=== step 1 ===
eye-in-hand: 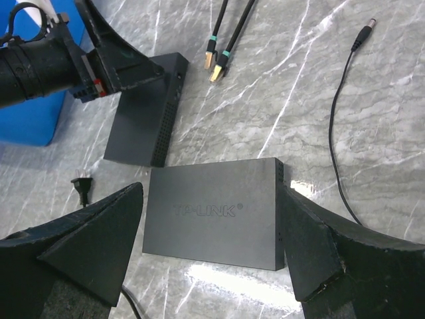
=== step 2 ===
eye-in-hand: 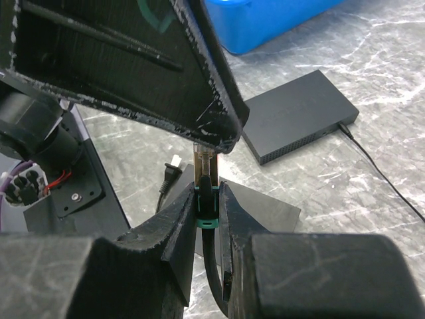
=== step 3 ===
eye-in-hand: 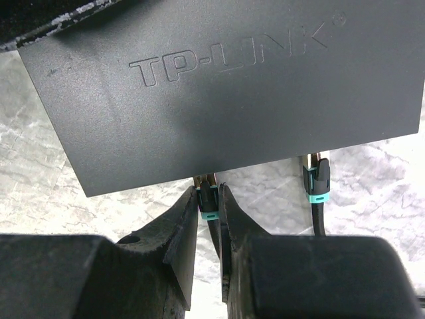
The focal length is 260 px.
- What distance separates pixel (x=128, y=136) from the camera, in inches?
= 4.6
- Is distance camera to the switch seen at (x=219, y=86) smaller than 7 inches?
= Yes.
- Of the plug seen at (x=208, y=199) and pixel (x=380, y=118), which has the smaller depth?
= pixel (x=380, y=118)
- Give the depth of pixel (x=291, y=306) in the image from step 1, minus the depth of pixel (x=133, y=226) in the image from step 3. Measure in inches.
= 2.5
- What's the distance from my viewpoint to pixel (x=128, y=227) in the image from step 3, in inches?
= 6.4
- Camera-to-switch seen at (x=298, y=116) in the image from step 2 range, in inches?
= 14.7
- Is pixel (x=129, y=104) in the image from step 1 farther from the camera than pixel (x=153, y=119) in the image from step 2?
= Yes.
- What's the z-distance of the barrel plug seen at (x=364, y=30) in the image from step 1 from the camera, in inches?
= 9.7
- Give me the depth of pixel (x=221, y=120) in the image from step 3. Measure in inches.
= 4.5
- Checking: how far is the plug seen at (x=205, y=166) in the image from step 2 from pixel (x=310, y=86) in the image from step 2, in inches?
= 13.0
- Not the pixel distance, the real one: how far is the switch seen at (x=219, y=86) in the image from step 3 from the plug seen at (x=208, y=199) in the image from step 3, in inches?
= 2.4
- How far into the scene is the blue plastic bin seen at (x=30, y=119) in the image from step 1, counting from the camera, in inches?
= 18.8
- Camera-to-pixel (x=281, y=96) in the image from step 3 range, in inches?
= 4.3
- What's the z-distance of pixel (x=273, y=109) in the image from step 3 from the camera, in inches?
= 4.4
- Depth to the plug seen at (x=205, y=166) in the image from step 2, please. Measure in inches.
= 4.9
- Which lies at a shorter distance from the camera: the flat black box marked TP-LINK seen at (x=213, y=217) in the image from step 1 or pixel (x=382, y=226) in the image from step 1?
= pixel (x=382, y=226) in the image from step 1
